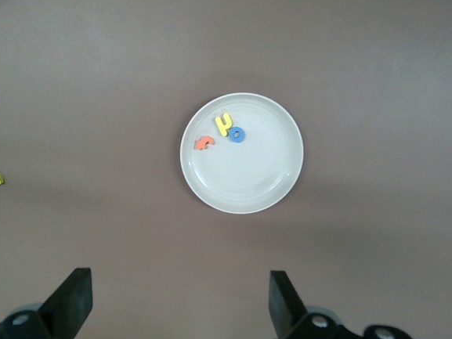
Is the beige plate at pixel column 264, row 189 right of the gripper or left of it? Right
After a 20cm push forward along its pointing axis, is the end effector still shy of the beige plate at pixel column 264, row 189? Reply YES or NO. YES
